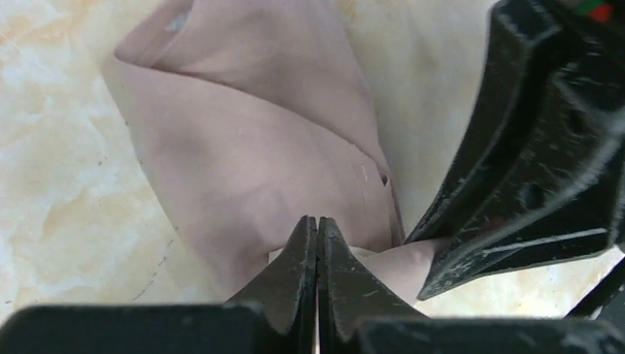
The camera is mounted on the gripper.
### How far from the camera would you say the spot at (48, 102) is? Round it.
17 centimeters.

### If I'm looking through this camera, how far away is the spot at (474, 1)? Round it.
25 centimeters.

### Work out how far the spot at (166, 20) is from the camera's viewpoint. Round it.
18 centimeters.

